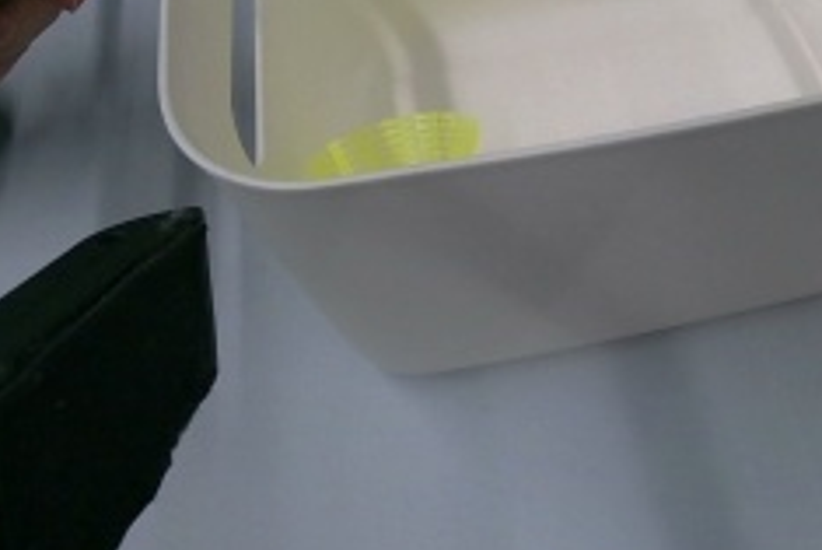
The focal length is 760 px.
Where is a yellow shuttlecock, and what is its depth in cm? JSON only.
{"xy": [431, 134], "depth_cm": 26.9}
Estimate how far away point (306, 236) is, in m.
0.170
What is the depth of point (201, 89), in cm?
18.7
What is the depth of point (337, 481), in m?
0.260
